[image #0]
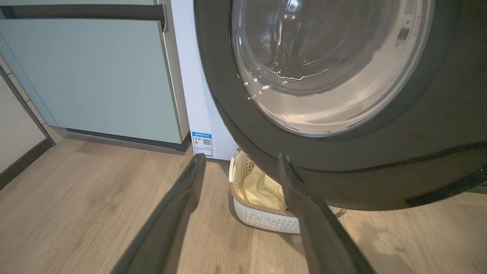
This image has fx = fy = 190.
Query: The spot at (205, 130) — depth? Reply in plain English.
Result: 614 millimetres or so.
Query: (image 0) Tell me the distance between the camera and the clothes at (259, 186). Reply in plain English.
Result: Close to 526 millimetres.
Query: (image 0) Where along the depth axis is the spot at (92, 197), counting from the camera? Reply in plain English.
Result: Roughly 616 millimetres.
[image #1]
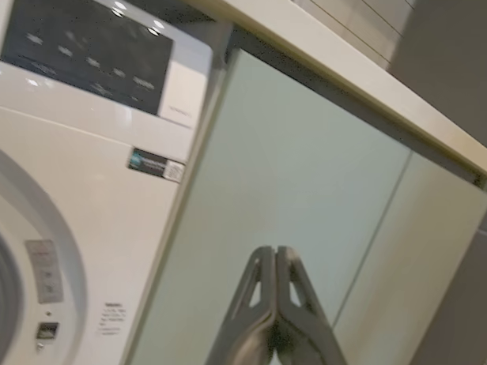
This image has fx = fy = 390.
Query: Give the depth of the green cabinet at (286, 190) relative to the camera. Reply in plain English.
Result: Looks like 552 millimetres.
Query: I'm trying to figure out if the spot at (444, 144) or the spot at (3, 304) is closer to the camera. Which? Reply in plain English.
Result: The spot at (3, 304), by the look of it.
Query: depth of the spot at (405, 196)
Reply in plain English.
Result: 734 millimetres from the camera.
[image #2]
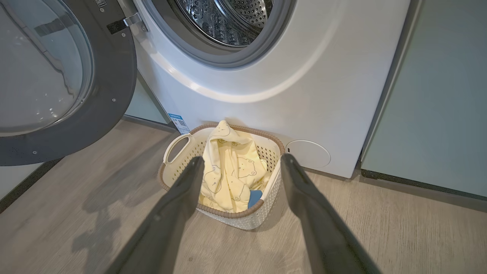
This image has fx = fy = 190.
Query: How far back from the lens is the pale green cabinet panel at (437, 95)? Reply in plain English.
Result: About 253 millimetres.
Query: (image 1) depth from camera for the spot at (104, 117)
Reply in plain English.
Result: The depth is 404 millimetres.
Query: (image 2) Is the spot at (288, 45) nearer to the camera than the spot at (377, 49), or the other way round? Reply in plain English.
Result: The spot at (377, 49) is in front.
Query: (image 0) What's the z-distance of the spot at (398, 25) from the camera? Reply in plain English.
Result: Around 365 millimetres.
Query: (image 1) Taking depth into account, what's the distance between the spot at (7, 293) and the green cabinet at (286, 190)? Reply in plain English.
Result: roughly 355 millimetres
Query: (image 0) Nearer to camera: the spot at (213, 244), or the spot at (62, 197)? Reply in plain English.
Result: That would be the spot at (213, 244).
